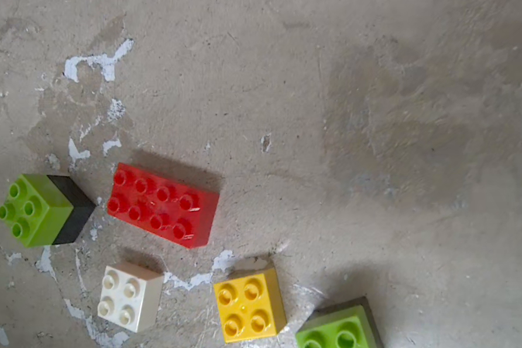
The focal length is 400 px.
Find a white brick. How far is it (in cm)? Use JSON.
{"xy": [127, 303], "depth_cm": 24.5}
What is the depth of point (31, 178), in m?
0.25
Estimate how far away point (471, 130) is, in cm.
19.5
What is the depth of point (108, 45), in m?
0.27
